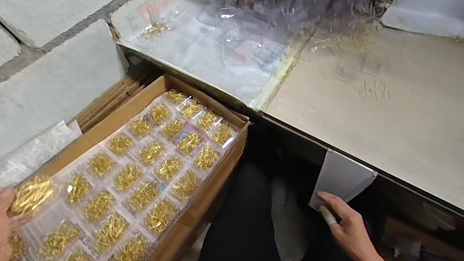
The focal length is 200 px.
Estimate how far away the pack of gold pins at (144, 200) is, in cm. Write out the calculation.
Edges: (129, 210), (158, 182)
True size ≈ 9.1 cm
Size in the image = √((158 − 129)² + (210 − 182)²) = 40 px
Depth = focal length × true size ÷ size in the image = 200 × 9.1 ÷ 40 = 45.5 cm
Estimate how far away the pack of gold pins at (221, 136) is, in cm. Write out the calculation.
Edges: (231, 124), (214, 142)
True size ≈ 6.7 cm
Size in the image = √((231 − 214)² + (142 − 124)²) = 25 px
Depth = focal length × true size ÷ size in the image = 200 × 6.7 ÷ 25 = 53.6 cm
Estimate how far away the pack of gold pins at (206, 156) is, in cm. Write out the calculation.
Edges: (214, 147), (197, 169)
True size ≈ 7.0 cm
Size in the image = √((214 − 197)² + (169 − 147)²) = 28 px
Depth = focal length × true size ÷ size in the image = 200 × 7.0 ÷ 28 = 50.0 cm
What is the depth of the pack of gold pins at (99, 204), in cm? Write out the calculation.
Edges: (84, 219), (113, 196)
True size ≈ 8.3 cm
Size in the image = √((113 − 84)² + (219 − 196)²) = 37 px
Depth = focal length × true size ÷ size in the image = 200 × 8.3 ÷ 37 = 44.9 cm
